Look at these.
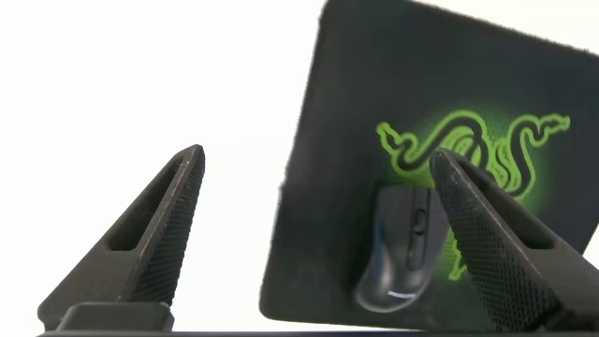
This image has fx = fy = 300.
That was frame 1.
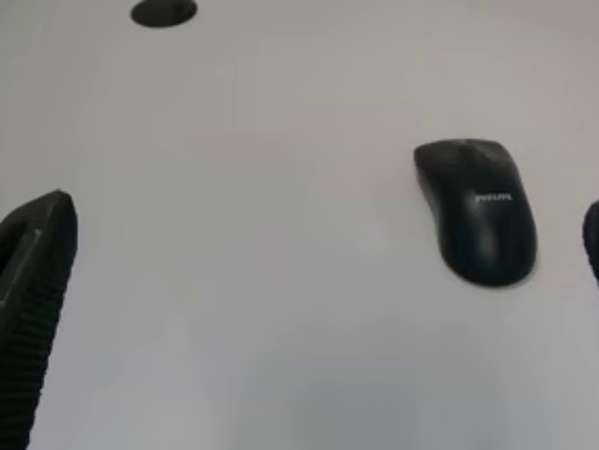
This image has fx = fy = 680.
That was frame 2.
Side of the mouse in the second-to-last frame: right.
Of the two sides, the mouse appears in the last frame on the right.
